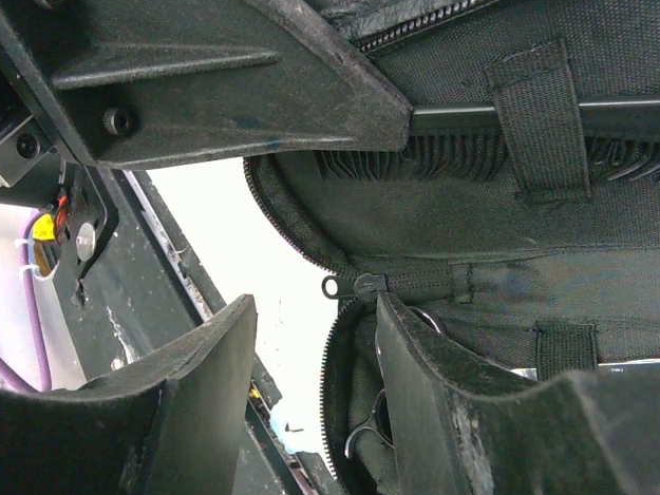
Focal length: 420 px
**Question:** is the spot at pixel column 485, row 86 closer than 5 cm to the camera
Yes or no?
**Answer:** no

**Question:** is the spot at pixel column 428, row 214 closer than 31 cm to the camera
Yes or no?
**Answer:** yes

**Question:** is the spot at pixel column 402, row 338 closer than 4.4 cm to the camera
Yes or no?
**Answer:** no

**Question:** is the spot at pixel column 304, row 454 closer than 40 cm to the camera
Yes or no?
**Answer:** yes

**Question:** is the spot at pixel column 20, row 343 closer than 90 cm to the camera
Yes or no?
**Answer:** yes

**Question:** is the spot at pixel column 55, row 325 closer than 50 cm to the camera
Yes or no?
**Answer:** yes

